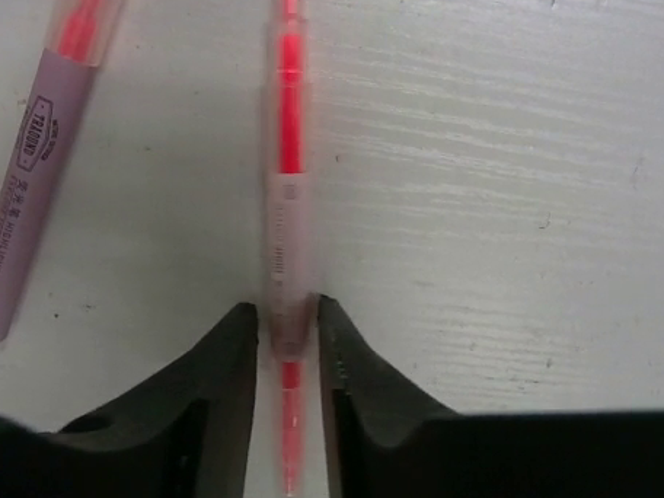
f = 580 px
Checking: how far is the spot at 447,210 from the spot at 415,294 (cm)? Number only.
2.3
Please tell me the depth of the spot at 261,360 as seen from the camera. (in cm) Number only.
15.5
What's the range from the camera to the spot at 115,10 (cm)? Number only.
12.3
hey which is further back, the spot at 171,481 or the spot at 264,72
spot at 264,72
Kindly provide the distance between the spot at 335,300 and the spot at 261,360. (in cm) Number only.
3.0
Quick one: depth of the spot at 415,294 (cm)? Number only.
15.0
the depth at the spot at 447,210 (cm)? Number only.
14.3
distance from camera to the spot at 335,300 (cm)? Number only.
14.1
